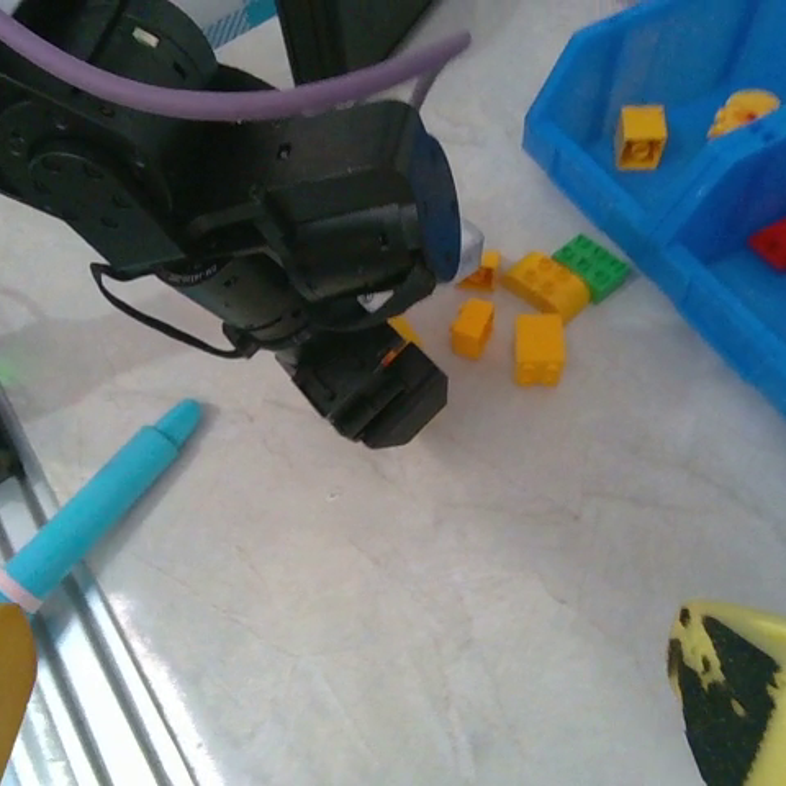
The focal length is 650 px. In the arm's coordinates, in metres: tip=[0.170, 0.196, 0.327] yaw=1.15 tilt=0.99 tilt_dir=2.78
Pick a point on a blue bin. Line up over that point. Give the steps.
Blue bin: at (650, 213)
Where the gripper would land: (408, 736)
Gap right in the image ~ 0.186 m
Gap up in the image ~ 0.309 m
Image right, in the arm's axes = (cos(yaw), sin(yaw)) = (cos(1.15), sin(1.15)) = (0.408, 0.913)
Image up, in the arm's axes = (-sin(yaw), cos(yaw)) = (-0.913, 0.408)
Move = gap right * image right + gap up * image up = 0.186 * (0.408, 0.913) + 0.309 * (-0.913, 0.408) = (-0.206, 0.296) m
Goal = tip + move = (0.170, 0.196) + (-0.206, 0.296) = (-0.036, 0.492) m
Length of the move = sqrt((-0.206)**2 + 0.296**2) = 0.361 m
Already lined up (within 0.02 m)? 0.361 >= 0.02, so no
